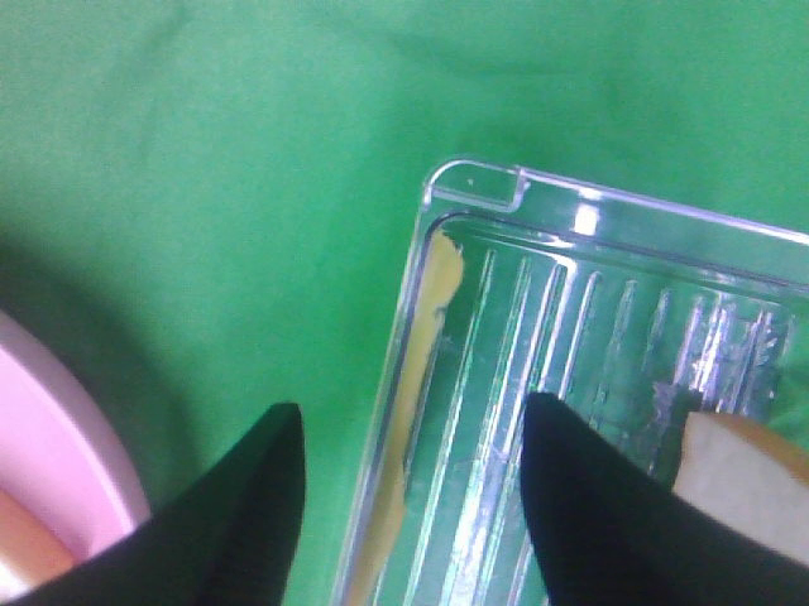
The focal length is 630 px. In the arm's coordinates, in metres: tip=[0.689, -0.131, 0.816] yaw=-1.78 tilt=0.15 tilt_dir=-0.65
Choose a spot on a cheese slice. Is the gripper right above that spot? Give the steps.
Cheese slice: at (34, 556)
Where the gripper would land: (384, 330)
Offset right in the image ≈ -0.095 m
Offset up in the image ≈ -0.055 m
Image right, in the arm's axes = (cos(yaw), sin(yaw)) = (cos(-1.78), sin(-1.78)) = (-0.208, -0.978)
Image up, in the arm's axes = (-sin(yaw), cos(yaw)) = (0.978, -0.208)
Move = offset right × image right + offset up × image up = -0.095 × (-0.208, -0.978) + (-0.055) × (0.978, -0.208) = (-0.034, 0.104) m
Target = tip + move = (0.689, -0.131) + (-0.034, 0.104) = (0.655, -0.027) m
Length of the move = √((-0.034)² + 0.104²) = 0.109 m
Lined up (within 0.02 m)? 0.109 ≥ 0.02, so no
